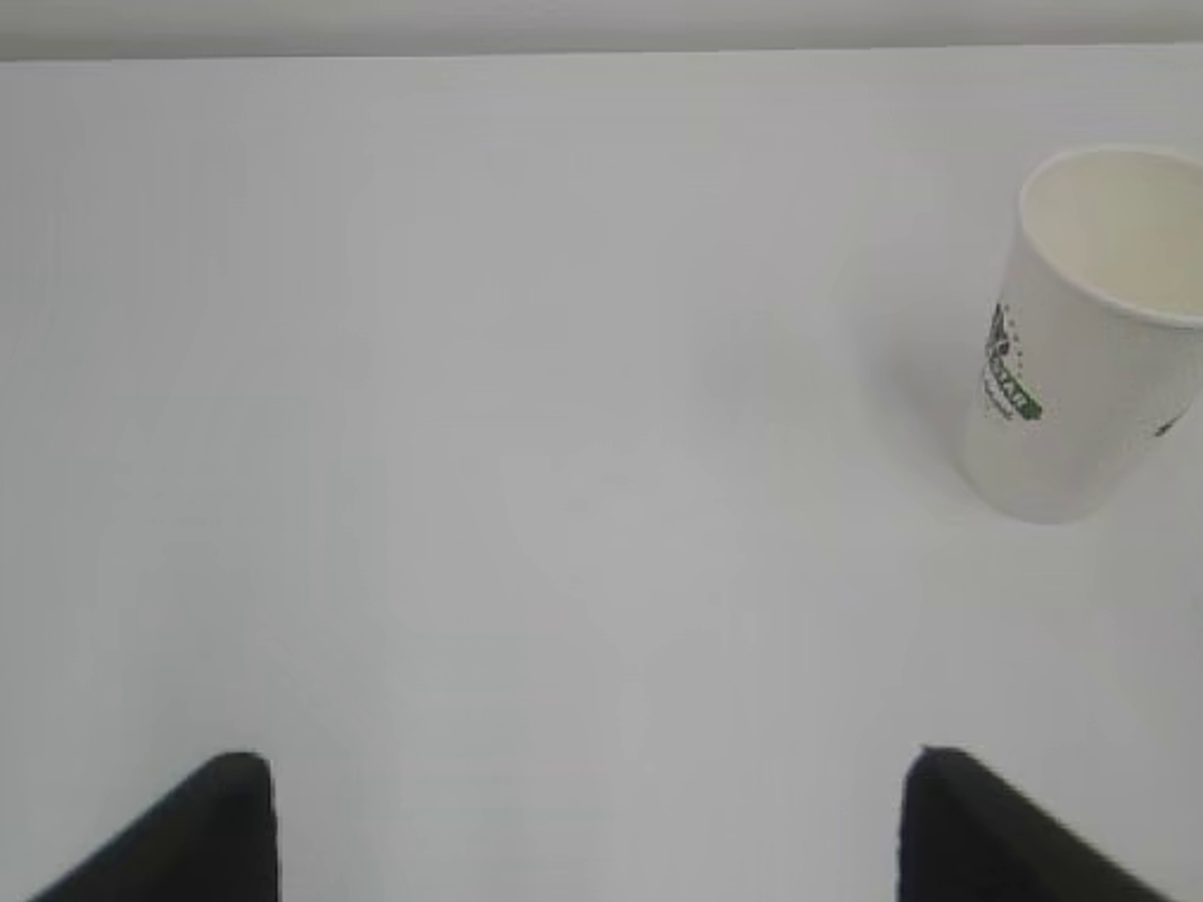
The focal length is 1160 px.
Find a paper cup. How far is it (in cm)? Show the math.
Pixel: (1118, 333)
Opposite edges: (1010, 246), (1190, 409)
Size in the image = √((1190 - 1010)² + (409 - 246)²) = 243 px
Physical size ≈ 8.2 cm
Distance = focal length × physical size / size in the image = 1160 × 8.2 / 243 = 39.1 cm
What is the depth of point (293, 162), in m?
0.564
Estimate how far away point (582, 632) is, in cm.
40.7
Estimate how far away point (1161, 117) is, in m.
0.604
